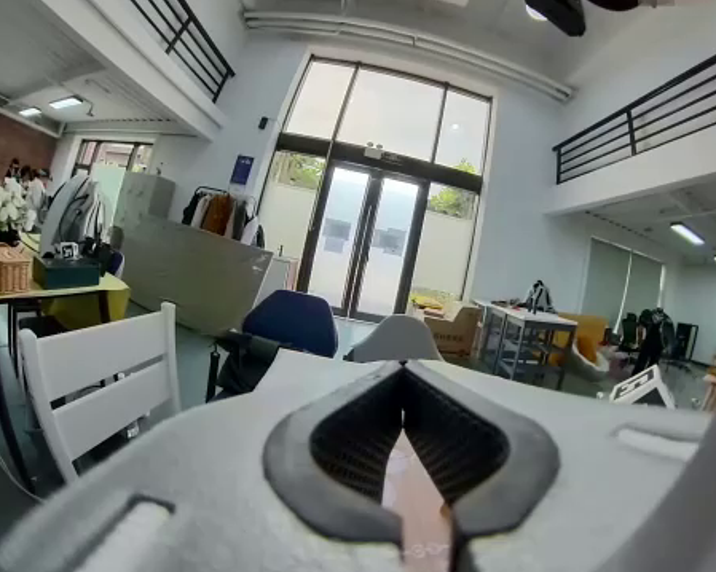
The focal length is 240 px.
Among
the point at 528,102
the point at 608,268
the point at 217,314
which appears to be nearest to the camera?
the point at 217,314

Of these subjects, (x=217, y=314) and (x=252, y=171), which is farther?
(x=252, y=171)

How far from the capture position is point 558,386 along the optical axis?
2.09 meters

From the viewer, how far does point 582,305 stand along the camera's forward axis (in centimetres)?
346.9

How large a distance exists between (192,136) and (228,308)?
313.8 cm

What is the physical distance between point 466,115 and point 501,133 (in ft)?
2.43

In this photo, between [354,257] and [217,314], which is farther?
[354,257]

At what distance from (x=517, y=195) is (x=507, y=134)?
112.0 centimetres

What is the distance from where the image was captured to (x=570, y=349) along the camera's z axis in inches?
79.62

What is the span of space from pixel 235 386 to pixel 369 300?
302.4cm

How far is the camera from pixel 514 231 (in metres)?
3.31

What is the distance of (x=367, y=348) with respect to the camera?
1.22m

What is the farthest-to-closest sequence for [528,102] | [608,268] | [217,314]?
[608,268], [528,102], [217,314]

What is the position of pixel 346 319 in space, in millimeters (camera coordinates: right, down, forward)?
(-181, 533, 3892)

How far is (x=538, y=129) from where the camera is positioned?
9.810 feet

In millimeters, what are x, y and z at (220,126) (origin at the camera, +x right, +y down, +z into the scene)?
(-2348, -2457, 3244)

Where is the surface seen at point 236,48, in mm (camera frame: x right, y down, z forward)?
(-2404, -4013, 2922)

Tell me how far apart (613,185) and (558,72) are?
2891 millimetres

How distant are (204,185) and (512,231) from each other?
16.423 feet

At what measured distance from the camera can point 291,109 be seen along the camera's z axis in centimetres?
349.5

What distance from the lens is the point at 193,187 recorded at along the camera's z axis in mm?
3404

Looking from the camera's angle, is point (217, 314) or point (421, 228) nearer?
point (217, 314)

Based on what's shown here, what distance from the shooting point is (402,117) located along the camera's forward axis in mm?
3438
